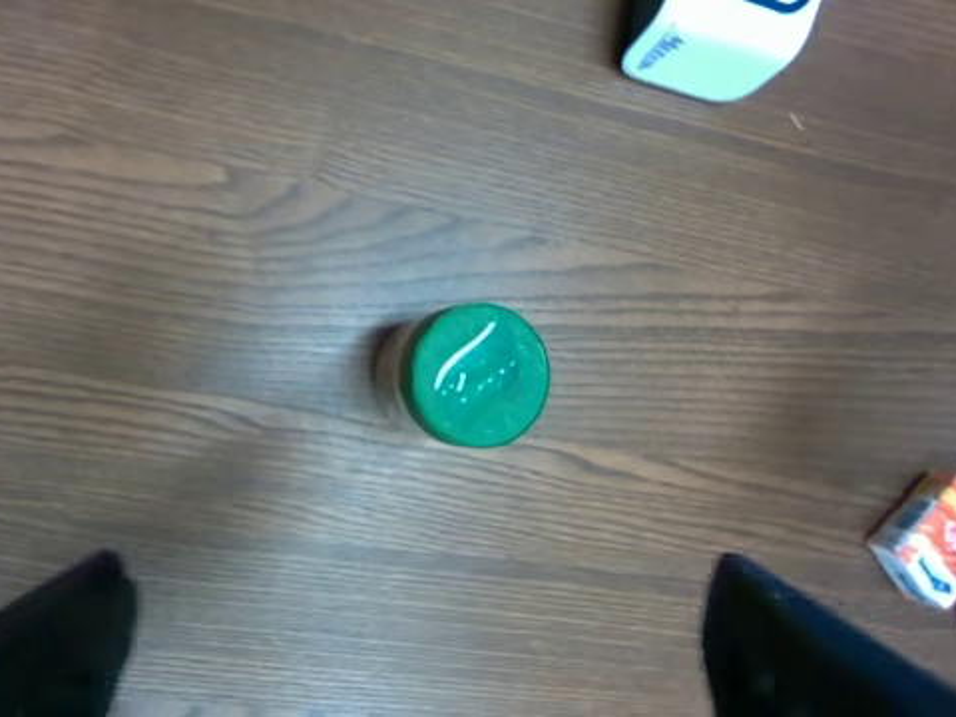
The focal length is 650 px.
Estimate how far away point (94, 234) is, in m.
0.333
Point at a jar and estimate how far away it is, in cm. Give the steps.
Pixel: (461, 367)
Opposite edges: (463, 305), (463, 445)
Apparent size = 445 − 305 = 140 px
Actual size ≈ 6.1 cm
Depth = focal length × actual size / apparent size = 650 × 6.1 / 140 = 28.3 cm
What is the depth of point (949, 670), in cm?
44.3
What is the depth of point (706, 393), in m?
0.409
